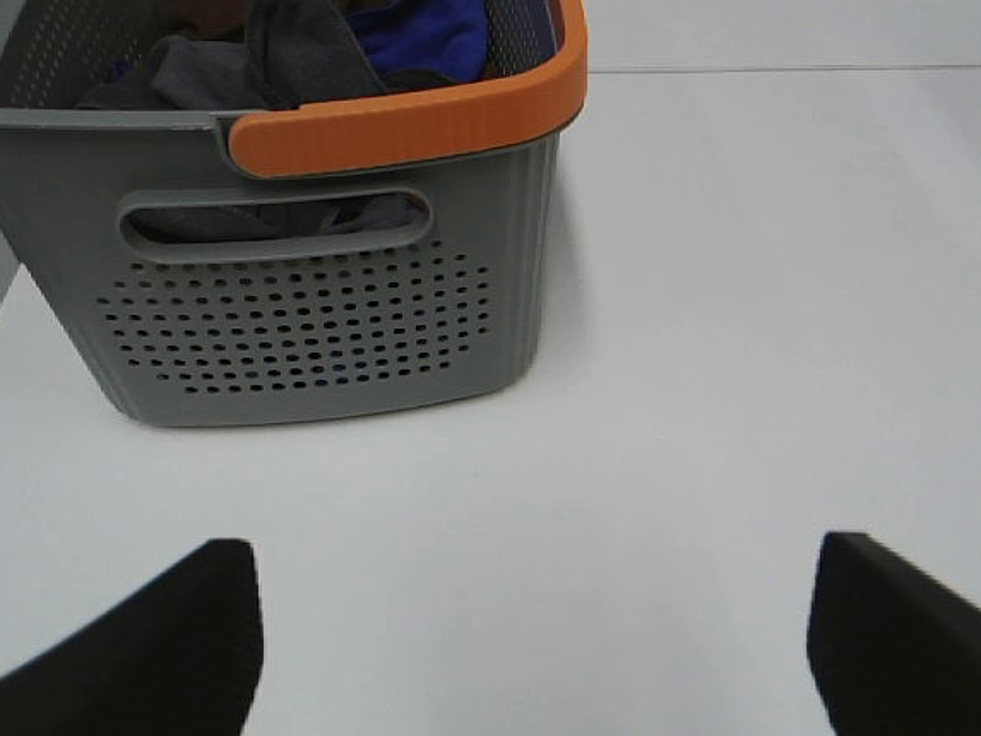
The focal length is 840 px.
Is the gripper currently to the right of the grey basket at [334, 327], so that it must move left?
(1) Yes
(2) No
(1) Yes

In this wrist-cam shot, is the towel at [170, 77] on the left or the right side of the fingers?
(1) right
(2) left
(2) left

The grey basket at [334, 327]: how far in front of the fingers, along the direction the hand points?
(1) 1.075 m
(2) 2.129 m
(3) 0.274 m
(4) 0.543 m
(3) 0.274 m

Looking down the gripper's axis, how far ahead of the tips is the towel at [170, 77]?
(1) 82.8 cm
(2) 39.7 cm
(2) 39.7 cm

